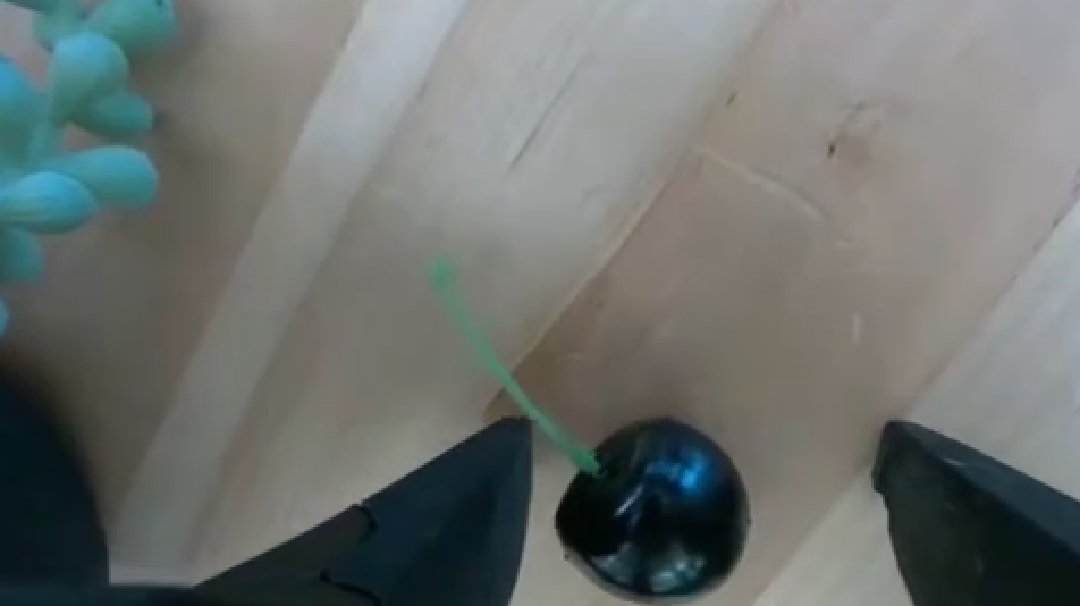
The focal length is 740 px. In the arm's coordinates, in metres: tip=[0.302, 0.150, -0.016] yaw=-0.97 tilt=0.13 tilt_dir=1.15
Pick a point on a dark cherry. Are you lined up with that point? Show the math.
Dark cherry: pixel (652, 507)
Spot straight below the gripper: (703, 455)
Error right in the image ≈ -0.006 m
Error up in the image ≈ 0.003 m
Image right, in the arm's axes = (cos(yaw), sin(yaw)) = (cos(-0.97), sin(-0.97)) = (0.565, -0.825)
Image up, in the arm's axes = (-sin(yaw), cos(yaw)) = (0.825, 0.565)
Move = error right × image right + error up × image up = -0.006 × (0.565, -0.825) + 0.003 × (0.825, 0.565) = (-0.001, 0.007) m
Target = tip + move = (0.302, 0.150) + (-0.001, 0.007) = (0.301, 0.157) m
Distance to move = √((-0.001)² + 0.007²) = 0.007 m
Lined up (within 0.02 m)? 0.007 < 0.02, so yes
